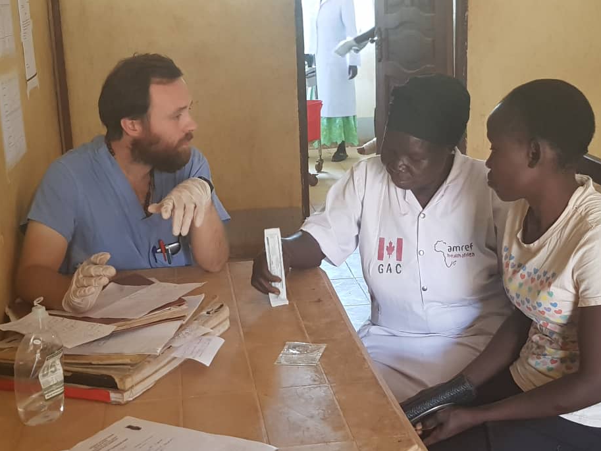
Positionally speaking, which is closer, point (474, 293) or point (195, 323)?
point (195, 323)

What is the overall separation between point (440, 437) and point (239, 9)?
8.69 ft

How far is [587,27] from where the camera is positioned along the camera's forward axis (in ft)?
12.5

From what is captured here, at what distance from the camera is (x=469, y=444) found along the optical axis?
4.90ft

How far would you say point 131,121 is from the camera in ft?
6.46

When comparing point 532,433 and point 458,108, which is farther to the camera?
point 458,108

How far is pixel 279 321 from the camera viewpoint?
1.56 m

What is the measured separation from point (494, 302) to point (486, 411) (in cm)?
42

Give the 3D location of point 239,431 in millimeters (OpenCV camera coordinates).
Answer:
(-95, 324, 1126)

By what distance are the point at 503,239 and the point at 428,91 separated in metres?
0.41

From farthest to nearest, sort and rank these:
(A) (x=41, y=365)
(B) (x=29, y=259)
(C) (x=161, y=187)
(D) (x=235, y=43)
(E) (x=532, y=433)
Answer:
(D) (x=235, y=43) > (C) (x=161, y=187) > (B) (x=29, y=259) > (E) (x=532, y=433) > (A) (x=41, y=365)

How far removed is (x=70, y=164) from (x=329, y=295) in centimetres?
78

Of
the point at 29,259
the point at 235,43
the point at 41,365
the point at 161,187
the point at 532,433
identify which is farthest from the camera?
the point at 235,43

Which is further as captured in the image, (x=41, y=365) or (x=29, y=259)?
(x=29, y=259)

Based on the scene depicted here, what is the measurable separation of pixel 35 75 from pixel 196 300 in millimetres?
1357

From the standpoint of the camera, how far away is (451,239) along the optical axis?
181 cm

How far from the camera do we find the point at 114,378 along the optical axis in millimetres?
1216

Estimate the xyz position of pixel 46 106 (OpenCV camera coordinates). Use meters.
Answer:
(-0.99, -0.46, 2.80)

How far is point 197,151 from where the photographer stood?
7.12 feet

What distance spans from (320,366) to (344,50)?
5136 mm

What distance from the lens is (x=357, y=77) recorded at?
24.8 feet

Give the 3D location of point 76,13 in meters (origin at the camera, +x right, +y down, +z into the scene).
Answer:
(-1.06, -1.00, 3.40)

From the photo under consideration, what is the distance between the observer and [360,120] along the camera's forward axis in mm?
7639
